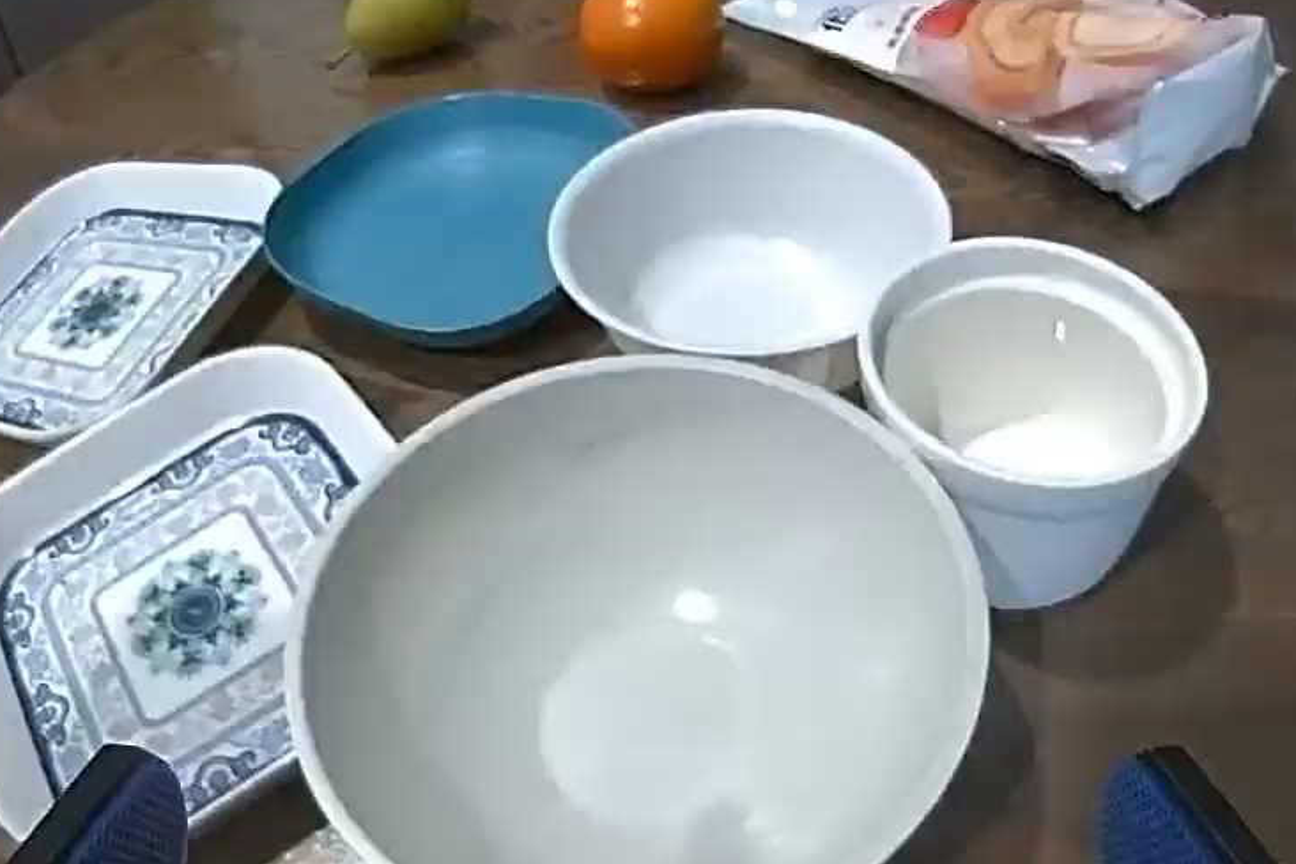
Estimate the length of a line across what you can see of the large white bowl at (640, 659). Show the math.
Real size ≈ 13.9 cm
Opposite edges: (287, 659), (987, 659)
Apparent size = 987 - 287 = 700 px
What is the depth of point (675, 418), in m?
0.264
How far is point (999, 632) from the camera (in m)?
0.266
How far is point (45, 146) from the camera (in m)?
0.504
